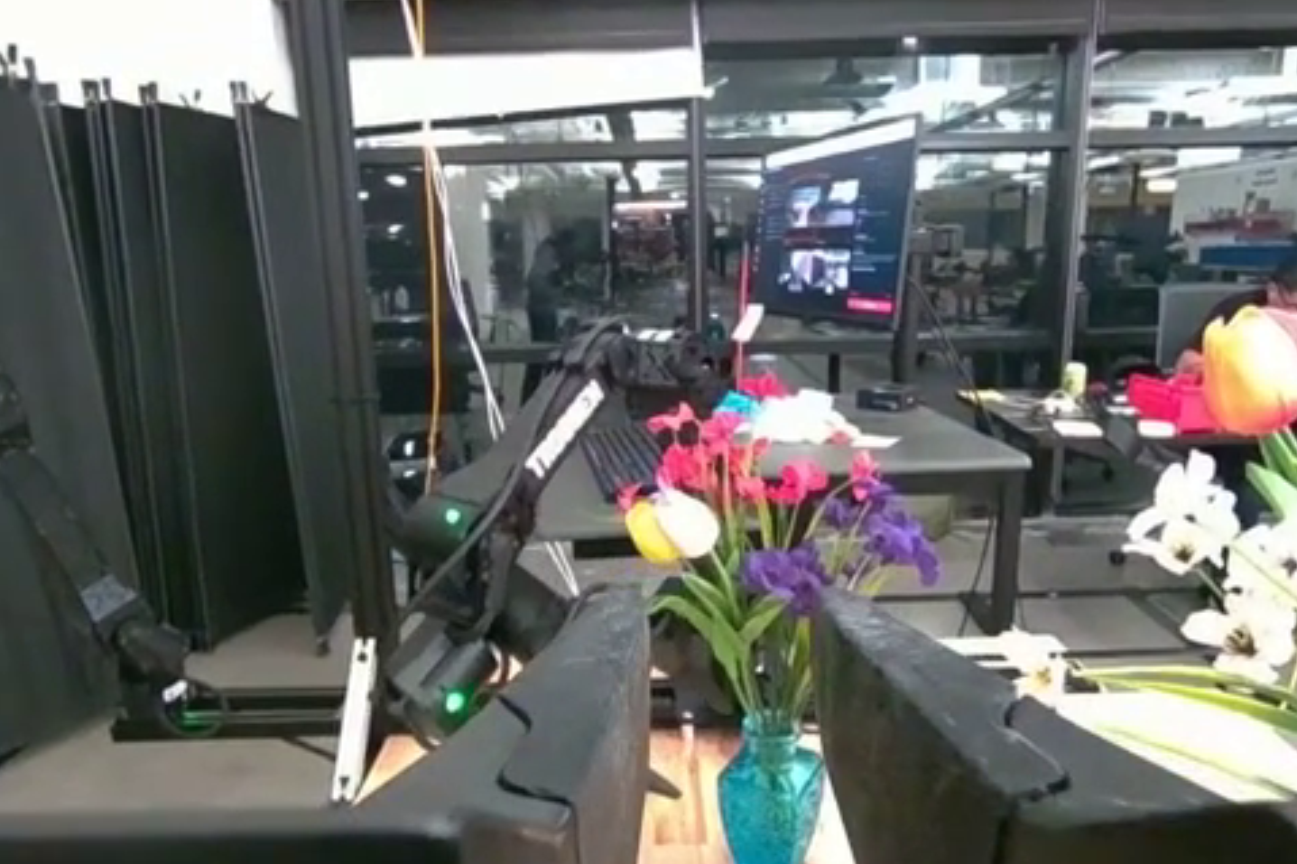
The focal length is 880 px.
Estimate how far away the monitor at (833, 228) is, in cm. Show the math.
Physical size ≈ 29.9 cm
Edge pixels: (826, 320), (841, 133)
Apparent size = √((841 − 826)² + (320 − 133)²) = 188 px
Depth = focal length × physical size ÷ apparent size = 880 × 29.9 ÷ 188 = 140.0 cm
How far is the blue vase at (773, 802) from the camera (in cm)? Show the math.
Physical size ≈ 7.6 cm
Edge pixels: (719, 798), (819, 807)
Apparent size = √((819 − 719)² + (807 − 798)²) = 100 px
Depth = focal length × physical size ÷ apparent size = 880 × 7.6 ÷ 100 = 66.9 cm
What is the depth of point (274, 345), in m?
2.641
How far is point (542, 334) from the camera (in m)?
3.563
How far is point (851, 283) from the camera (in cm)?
138.8
